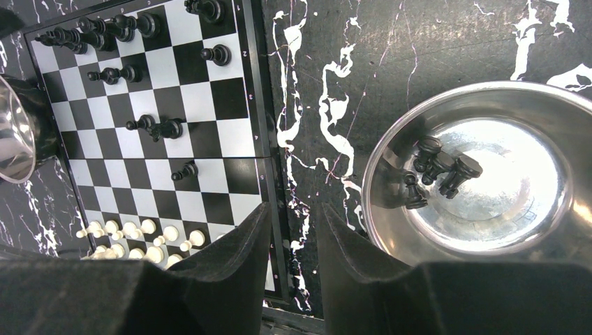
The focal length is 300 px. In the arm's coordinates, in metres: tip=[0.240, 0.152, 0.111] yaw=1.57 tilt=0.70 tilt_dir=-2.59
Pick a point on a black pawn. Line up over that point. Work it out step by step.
Black pawn: at (428, 144)
Spot straight below the gripper: (345, 164)
Gap right in the picture ≈ 0.058 m
Gap up in the picture ≈ 0.021 m
Picture right, in the arm's axes = (cos(yaw), sin(yaw)) = (cos(1.57), sin(1.57)) = (0.001, 1.000)
Picture up, in the arm's axes = (-sin(yaw), cos(yaw)) = (-1.000, 0.001)
Move = gap right · picture right + gap up · picture up = 0.058 · (0.001, 1.000) + 0.021 · (-1.000, 0.001) = (-0.021, 0.058) m
New position = tip + move = (0.240, 0.152) + (-0.021, 0.058) = (0.219, 0.210) m
Length of the move = √((-0.021)² + 0.058²) = 0.062 m
Lined up to begin with (within 0.02 m)? 0.062 ≥ 0.02, so no
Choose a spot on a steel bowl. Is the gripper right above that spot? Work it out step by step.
Steel bowl: at (23, 139)
Spot straight below the gripper: (345, 164)
Gap right in the picture ≈ -0.427 m
Gap up in the picture ≈ -0.012 m (measured in the arm's xy plane; from this camera angle, the point appears above the landing spot)
Picture right, in the arm's axes = (cos(yaw), sin(yaw)) = (cos(1.57), sin(1.57)) = (0.001, 1.000)
Picture up, in the arm's axes = (-sin(yaw), cos(yaw)) = (-1.000, 0.001)
Move = gap right · picture right + gap up · picture up = -0.427 · (0.001, 1.000) + (-0.012) · (-1.000, 0.001) = (0.012, -0.427) m
New position = tip + move = (0.240, 0.152) + (0.012, -0.427) = (0.252, -0.275) m
Length of the move = √(0.012² + (-0.427)²) = 0.427 m
Lined up (within 0.02 m)? 0.427 ≥ 0.02, so no
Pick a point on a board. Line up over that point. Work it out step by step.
Board: at (190, 90)
Spot straight below the gripper: (345, 164)
Gap right in the picture ≈ -0.130 m
Gap up in the picture ≈ 0.054 m
Picture right, in the arm's axes = (cos(yaw), sin(yaw)) = (cos(1.57), sin(1.57)) = (0.001, 1.000)
Picture up, in the arm's axes = (-sin(yaw), cos(yaw)) = (-1.000, 0.001)
Move = gap right · picture right + gap up · picture up = -0.130 · (0.001, 1.000) + 0.054 · (-1.000, 0.001) = (-0.054, -0.130) m
New position = tip + move = (0.240, 0.152) + (-0.054, -0.130) = (0.186, 0.022) m
Length of the move = √((-0.054)² + (-0.130)²) = 0.141 m
Lined up to begin with (within 0.02 m)? 0.141 ≥ 0.02, so no
